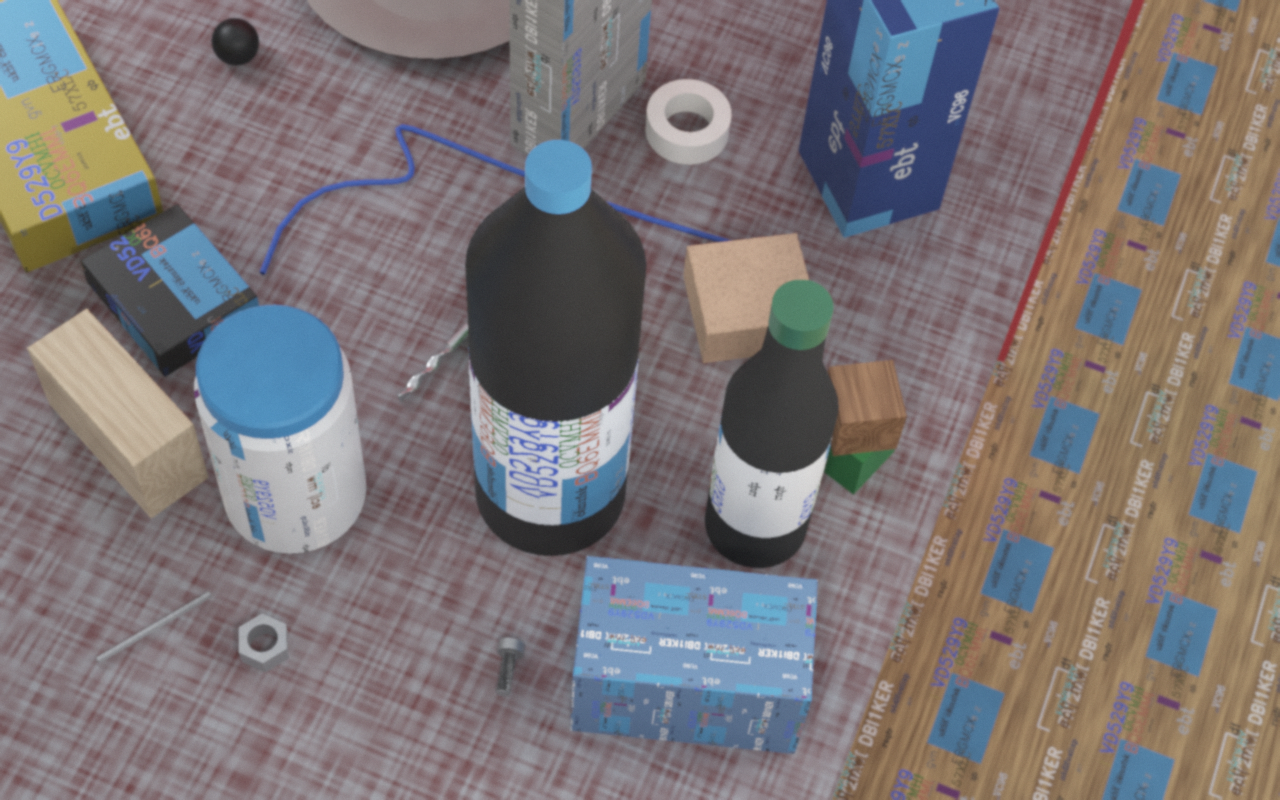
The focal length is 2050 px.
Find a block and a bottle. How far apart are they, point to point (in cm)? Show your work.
Block: at (119, 412), depth ≈ 113.3 cm
Bottle: at (553, 356), depth ≈ 98.4 cm
Gap across the image ≈ 24.8 cm
Depth gap = 113.3 − 98.4 = 14.9 cm
Total distance = √(gap across the image² + depth gap²) = √(24.8² + 14.9²) = 28.9 cm
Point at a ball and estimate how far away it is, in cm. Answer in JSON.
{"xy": [235, 41], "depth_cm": 131.6}
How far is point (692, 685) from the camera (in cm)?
105.2
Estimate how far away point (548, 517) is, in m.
1.13
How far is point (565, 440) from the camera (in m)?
1.06
